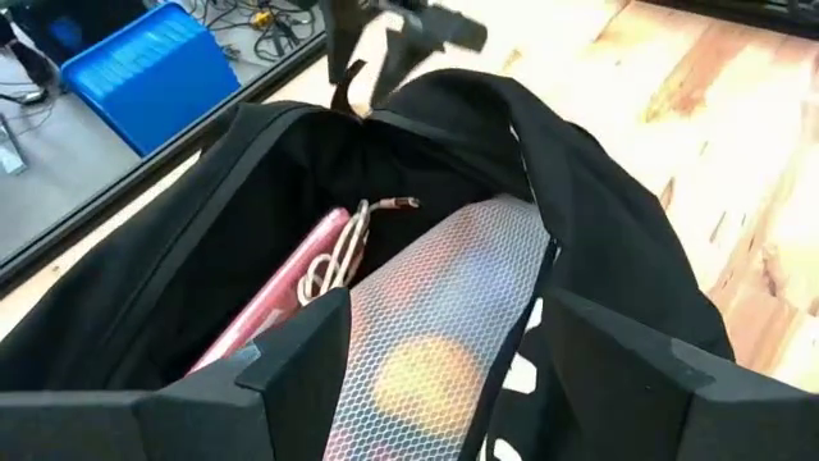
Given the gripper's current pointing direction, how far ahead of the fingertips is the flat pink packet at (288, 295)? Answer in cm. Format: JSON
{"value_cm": 12.5}
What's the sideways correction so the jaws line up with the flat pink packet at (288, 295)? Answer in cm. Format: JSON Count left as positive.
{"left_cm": 8.5}
